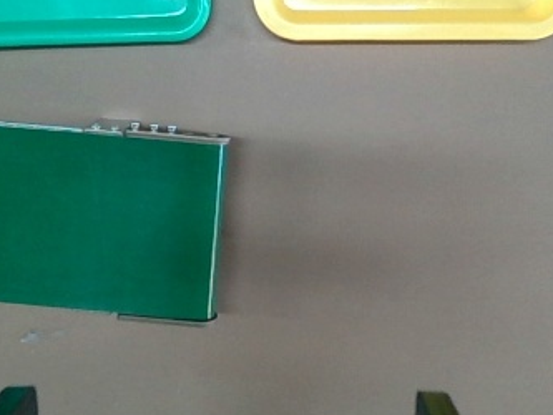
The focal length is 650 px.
Operator: Quick one: depth of the spot at pixel column 176, row 402? Round it.
Robot: 0.64 m
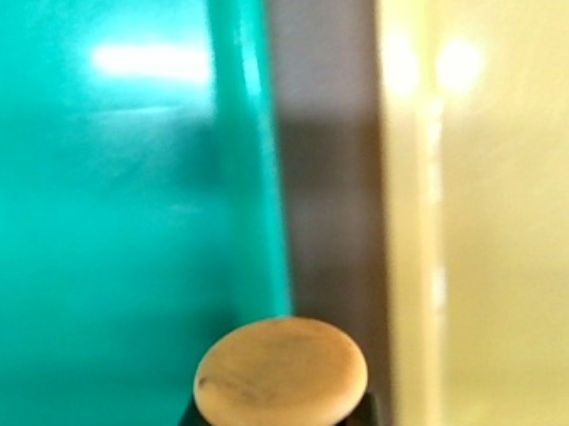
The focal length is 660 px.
Operator: Quick one: depth of the spot at pixel column 61, row 32? Round it.
Robot: 0.24 m
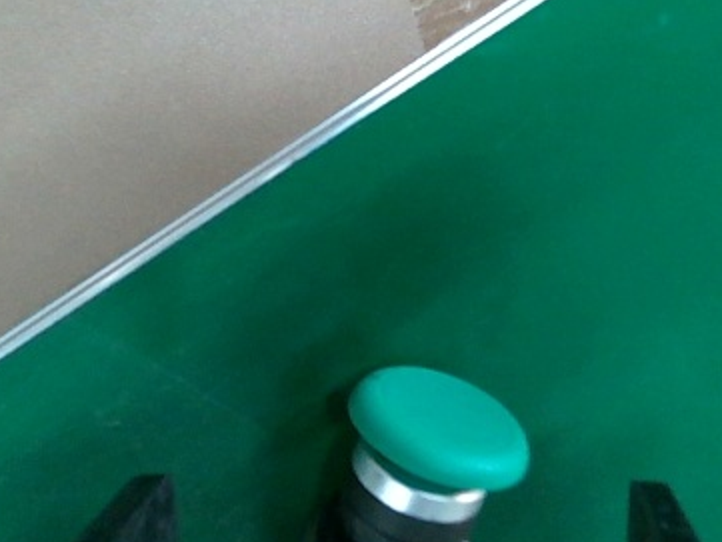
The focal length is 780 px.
Operator: Quick one: depth of the spot at pixel column 317, row 381? Round it.
Robot: 0.17 m
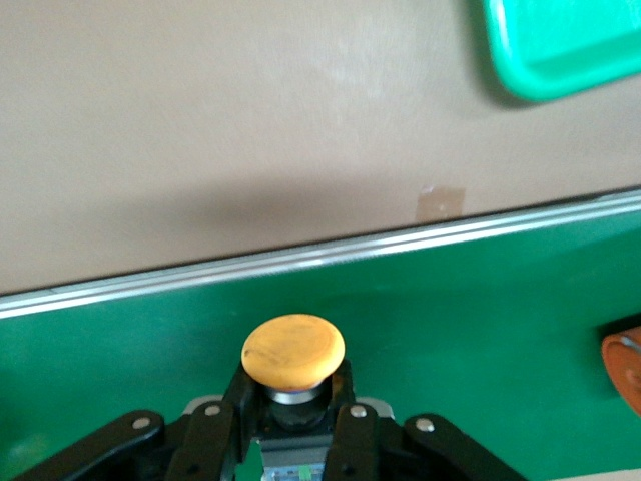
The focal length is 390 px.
Operator: Quick one: depth of the spot at pixel column 428, row 297? Round it.
Robot: 0.18 m
